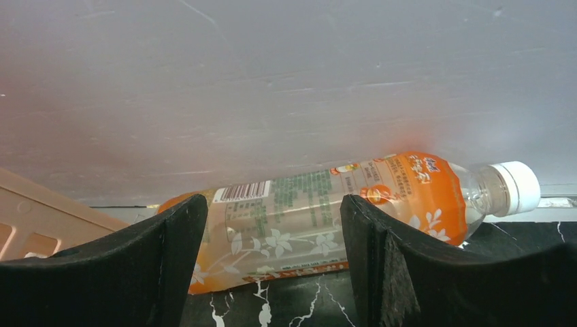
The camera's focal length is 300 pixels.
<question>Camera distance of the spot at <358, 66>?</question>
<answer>133mm</answer>
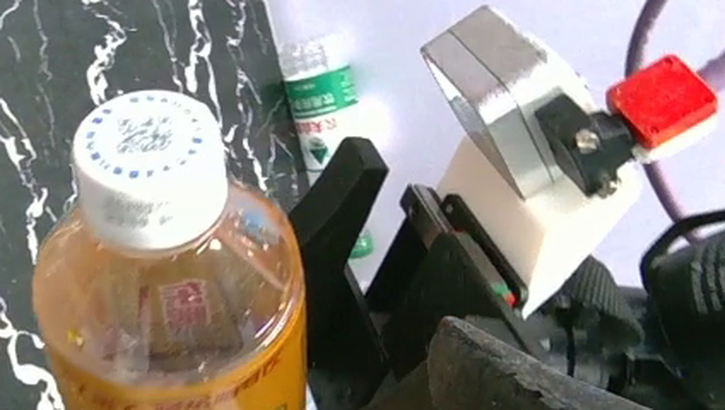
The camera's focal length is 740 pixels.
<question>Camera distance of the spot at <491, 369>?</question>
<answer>119mm</answer>
